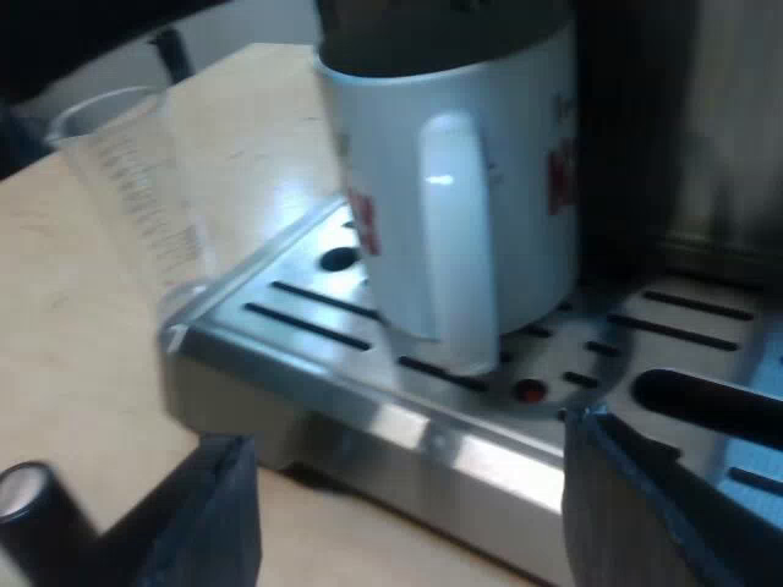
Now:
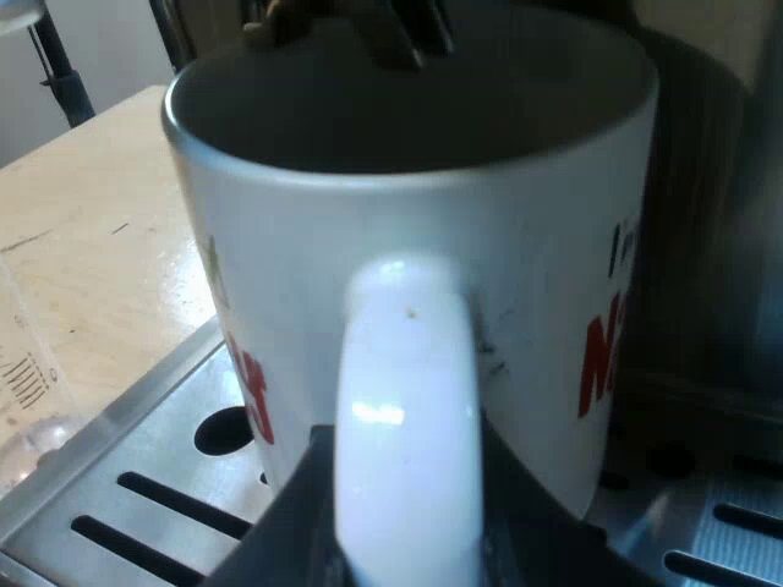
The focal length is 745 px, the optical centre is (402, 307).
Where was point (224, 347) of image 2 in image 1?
[332, 216]
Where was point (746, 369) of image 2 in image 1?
[675, 214]
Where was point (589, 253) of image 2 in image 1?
[553, 113]
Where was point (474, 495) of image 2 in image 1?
[478, 203]
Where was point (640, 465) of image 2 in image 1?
[602, 273]
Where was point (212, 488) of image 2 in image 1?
[332, 289]
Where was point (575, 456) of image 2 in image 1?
[553, 250]
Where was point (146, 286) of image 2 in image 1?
[261, 196]
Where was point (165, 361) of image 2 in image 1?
[291, 226]
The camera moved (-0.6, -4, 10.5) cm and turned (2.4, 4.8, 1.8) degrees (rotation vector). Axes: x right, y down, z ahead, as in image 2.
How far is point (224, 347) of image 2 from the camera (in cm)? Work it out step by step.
In image 1: (332, 216)
Lens distortion: small
Corrected for the turn = (332, 216) rotated by (-2.4, -4.8, -1.8) degrees = (266, 250)
Shift in y = 250 - 347 = -97 px
Pixels from centre = 250 - 307 = -57 px
Depth = (focal length * move down - pixels from centre * move ahead) / shift = (745 * (-4) - (-57) * 10.5) / (-97) = (-2980 - (-598.5)) / (-97) = -2381.5 / (-97) = 24.6 cm
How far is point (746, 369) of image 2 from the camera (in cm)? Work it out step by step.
In image 1: (675, 214)
Lens distortion: small
Corrected for the turn = (675, 214) rotated by (-2.4, -4.8, -1.8) degrees = (603, 240)
Shift in x = 603 - 746 = -143 px
Pixels from centre = 603 - 402 = 201 px
Depth = (focal length * move right - pixels from centre * move ahead) / shift = (745 * (-0.6) - 201 * 10.5) / (-143) = (-447 - 2110.5) / (-143) = -2557.5 / (-143) = 17.9 cm
